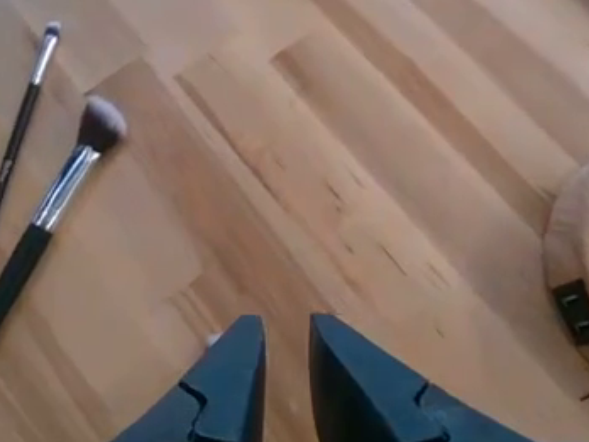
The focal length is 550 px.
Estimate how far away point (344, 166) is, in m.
0.275
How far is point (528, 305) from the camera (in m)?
0.255
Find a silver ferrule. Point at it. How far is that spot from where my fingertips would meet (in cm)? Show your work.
Where the fingertips would meet: at (292, 335), depth ≈ 10.9 cm
Silver ferrule: at (83, 158), depth ≈ 27.1 cm
Forward = object depth - fingertip depth = 27.1 - 10.9 = 16.2 cm
Right of the fingertips ≈ -8.7 cm
Down from the fingertips ≈ -5.9 cm
Total distance = sqrt(forward^2 + right^2 + down^2) = sqrt(16.2^2 + (-8.7)^2 + (-5.9)^2) = 19.3 cm
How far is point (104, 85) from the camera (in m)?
0.290
